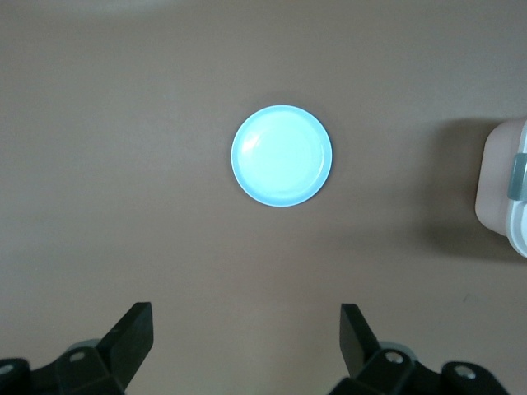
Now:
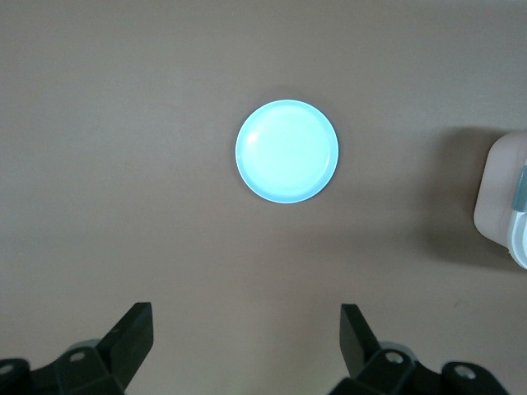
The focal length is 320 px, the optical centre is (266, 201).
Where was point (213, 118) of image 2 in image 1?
[208, 128]
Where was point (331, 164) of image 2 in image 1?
[326, 166]
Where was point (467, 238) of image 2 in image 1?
[470, 231]
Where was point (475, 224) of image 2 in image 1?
[477, 216]
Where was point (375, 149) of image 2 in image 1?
[370, 147]
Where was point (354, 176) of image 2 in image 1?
[350, 175]
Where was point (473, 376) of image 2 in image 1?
on the gripper
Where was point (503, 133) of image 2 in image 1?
[499, 122]
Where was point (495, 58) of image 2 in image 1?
[484, 47]
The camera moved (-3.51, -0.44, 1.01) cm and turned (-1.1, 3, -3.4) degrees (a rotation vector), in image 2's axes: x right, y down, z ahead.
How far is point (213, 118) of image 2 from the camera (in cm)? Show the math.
Match in image 1: (208, 128)
Lens distortion: small
With the camera's turn undone = (208, 128) rotated by (1.1, -3, 3.4) degrees = (195, 117)
Disparity in x = 195 - 213 = -18 px
Pixels from centre = 195 - 266 = -71 px
Depth = (focal length * move right - pixels from centre * move ahead) / disparity = (320 * (-3.51) - (-71) * 1.01) / (-18) = (-1123.2 - (-71.71)) / (-18) = -1051.49 / (-18) = 58.4 cm
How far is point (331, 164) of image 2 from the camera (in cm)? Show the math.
Match in image 1: (326, 166)
Lens distortion: small
With the camera's turn undone = (326, 166) rotated by (1.1, -3, 3.4) degrees = (311, 163)
Disparity in x = 311 - 331 = -20 px
Pixels from centre = 311 - 266 = 45 px
Depth = (focal length * move right - pixels from centre * move ahead) / disparity = (320 * (-3.51) - 45 * 1.01) / (-20) = (-1123.2 - 45.45) / (-20) = -1168.65 / (-20) = 58.4 cm
